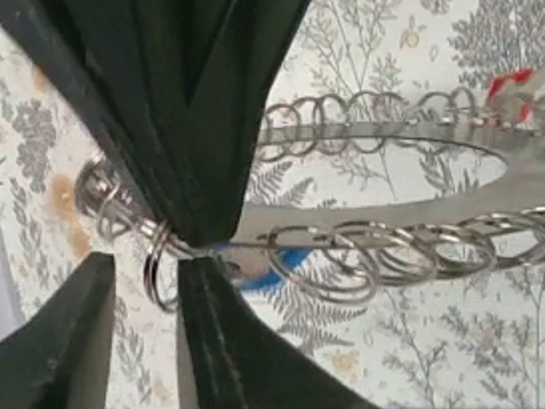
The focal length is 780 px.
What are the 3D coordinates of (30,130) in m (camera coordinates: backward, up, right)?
(-0.654, 0.064, -0.210)

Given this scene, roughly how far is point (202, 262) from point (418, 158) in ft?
1.107

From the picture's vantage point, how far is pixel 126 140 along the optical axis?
127 millimetres

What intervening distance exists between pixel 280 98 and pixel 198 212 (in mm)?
366

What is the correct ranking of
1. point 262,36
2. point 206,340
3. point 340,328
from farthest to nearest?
point 340,328 > point 262,36 > point 206,340

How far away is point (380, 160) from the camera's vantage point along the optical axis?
0.470 meters

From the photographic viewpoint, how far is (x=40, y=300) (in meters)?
0.709

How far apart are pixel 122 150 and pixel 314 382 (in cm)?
5.8

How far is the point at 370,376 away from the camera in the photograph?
515 millimetres

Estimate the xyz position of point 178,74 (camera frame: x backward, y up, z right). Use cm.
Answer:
(-12.0, 2.0, -1.5)

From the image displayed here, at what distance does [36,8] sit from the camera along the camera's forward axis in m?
0.104

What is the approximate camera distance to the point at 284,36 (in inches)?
5.66

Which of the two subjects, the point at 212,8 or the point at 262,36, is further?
the point at 262,36

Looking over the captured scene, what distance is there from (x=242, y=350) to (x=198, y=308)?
20 millimetres

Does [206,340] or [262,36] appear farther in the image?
[262,36]

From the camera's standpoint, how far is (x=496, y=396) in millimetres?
468

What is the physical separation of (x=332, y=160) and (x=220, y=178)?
350mm

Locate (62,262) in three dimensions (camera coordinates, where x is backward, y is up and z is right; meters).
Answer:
(-0.676, -0.052, -0.186)

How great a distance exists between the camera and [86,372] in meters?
0.113

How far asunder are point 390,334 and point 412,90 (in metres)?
0.152

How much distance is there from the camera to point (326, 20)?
465 millimetres

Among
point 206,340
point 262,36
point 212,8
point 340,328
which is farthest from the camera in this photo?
point 340,328
